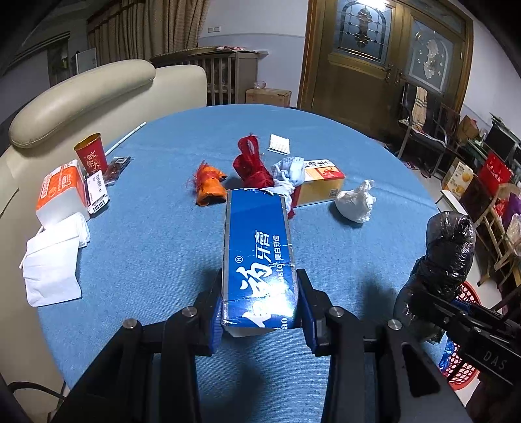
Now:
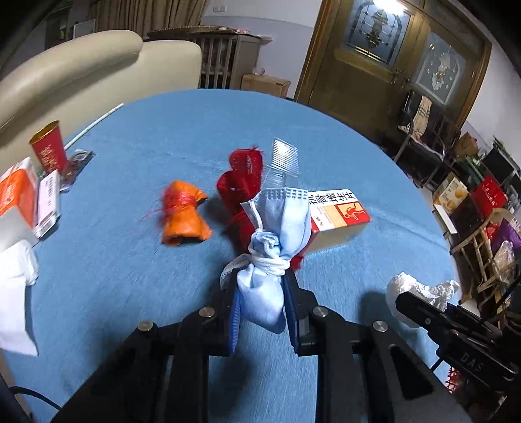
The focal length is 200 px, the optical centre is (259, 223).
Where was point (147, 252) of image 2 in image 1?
[186, 211]
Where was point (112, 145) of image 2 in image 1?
[145, 151]
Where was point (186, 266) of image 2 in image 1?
[214, 216]
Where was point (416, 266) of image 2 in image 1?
[400, 217]
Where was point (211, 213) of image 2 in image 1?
[230, 185]
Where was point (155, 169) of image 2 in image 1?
[186, 163]
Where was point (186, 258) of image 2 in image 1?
[214, 211]
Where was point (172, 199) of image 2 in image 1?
[202, 175]
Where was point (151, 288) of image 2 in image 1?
[189, 231]
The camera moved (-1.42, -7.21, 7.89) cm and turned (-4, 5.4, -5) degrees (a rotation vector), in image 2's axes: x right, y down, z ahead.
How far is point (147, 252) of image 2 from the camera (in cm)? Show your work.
Same point in image 1: (186, 211)
Lens distortion: too large to triangulate
Estimated depth: about 16.9 cm
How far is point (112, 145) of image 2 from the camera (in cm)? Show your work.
Same point in image 1: (145, 151)
Lens distortion: too large to triangulate
Estimated depth: about 26.3 cm
